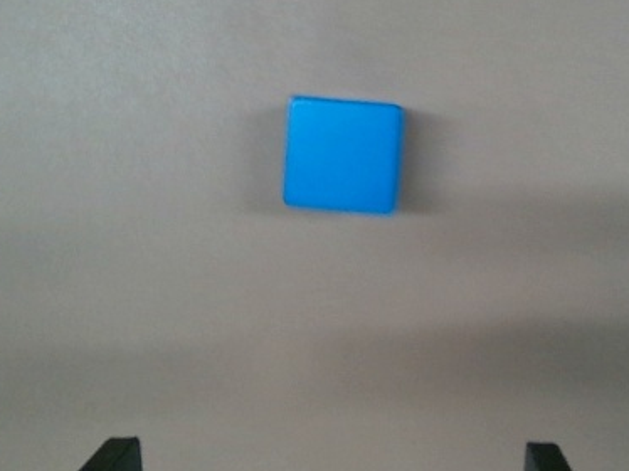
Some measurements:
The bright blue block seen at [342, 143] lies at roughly 28.0 centimetres from the camera.
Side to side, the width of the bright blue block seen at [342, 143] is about 4.9 centimetres.
